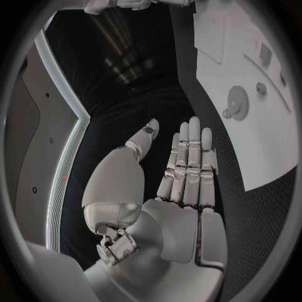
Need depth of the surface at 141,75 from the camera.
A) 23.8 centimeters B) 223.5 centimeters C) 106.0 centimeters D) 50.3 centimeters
C)

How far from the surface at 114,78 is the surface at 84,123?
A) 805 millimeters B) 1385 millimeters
A)

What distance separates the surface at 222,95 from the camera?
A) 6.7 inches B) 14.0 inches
A)

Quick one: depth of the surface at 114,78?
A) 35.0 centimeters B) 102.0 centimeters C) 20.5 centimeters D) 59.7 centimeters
B)

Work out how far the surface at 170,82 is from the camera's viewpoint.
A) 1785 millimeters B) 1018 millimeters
B)

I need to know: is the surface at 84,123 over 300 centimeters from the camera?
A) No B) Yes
A)

